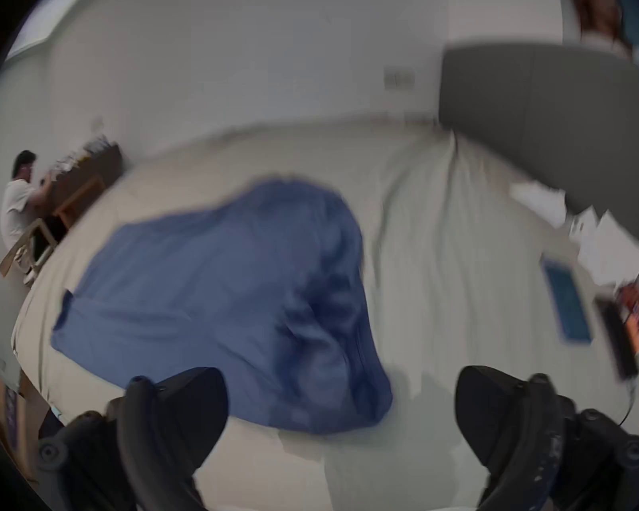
By how much does the camera's distance to the surface at (x=456, y=87) exceed its distance to the surface at (x=248, y=438)?
(a) 24.0 inches (b) 15.3 inches
(a) 24.0 inches

By how much does the camera's distance to the surface at (x=161, y=239) exceed its distance to the surface at (x=369, y=279)?
(a) 6.2 inches (b) 3.7 inches
(b) 3.7 inches

By how much does the camera's distance to the surface at (x=400, y=191) exceed its distance to the surface at (x=471, y=346)?
(a) 7.1 inches (b) 4.2 inches
(a) 7.1 inches

What's the distance to the surface at (x=503, y=289) from the camera position?
(a) 3.6 inches (b) 7.9 inches (c) 0.7 inches (d) 1.6 inches
(b) 7.9 inches

Tell me how far it is between the surface at (x=400, y=191) and the surface at (x=369, y=279).
(a) 7.4 inches (b) 4.3 inches (c) 2.5 inches
(a) 7.4 inches

So how far is the surface at (x=471, y=346) from the surface at (x=161, y=239)?
(a) 11.9 inches (b) 7.8 inches (c) 18.1 inches
(c) 18.1 inches

